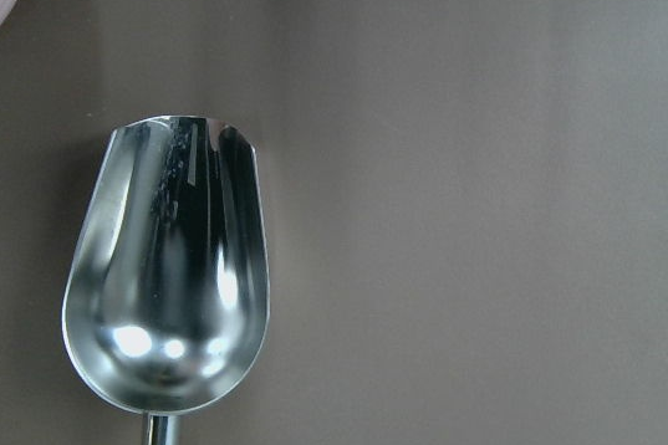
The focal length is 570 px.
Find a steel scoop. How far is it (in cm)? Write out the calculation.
Pixel: (166, 302)
Endpoints: (64, 302), (259, 348)
Size in pixels = sqrt((259 - 64)^2 + (348 - 302)^2) = 200 px
True size: about 9.6 cm
Depth = focal length * true size / size in pixels = 570 * 9.6 / 200 = 27.4 cm
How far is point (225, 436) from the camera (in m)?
0.34
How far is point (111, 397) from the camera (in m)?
0.28
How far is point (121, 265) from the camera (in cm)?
28.2
